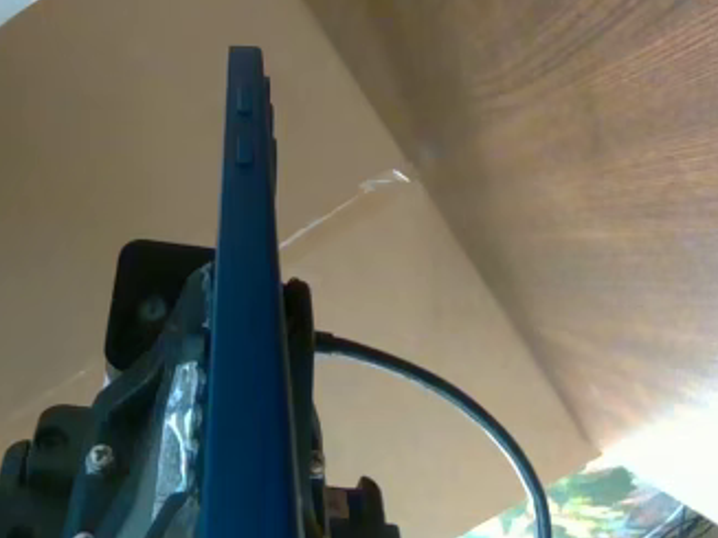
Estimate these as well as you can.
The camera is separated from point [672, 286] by 44.7 centimeters.
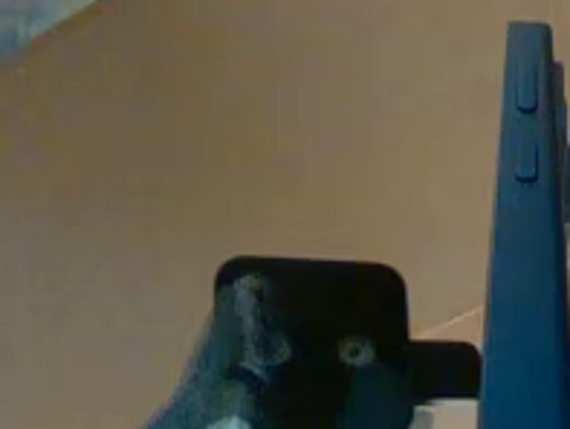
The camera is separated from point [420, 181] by 85.5 centimeters.
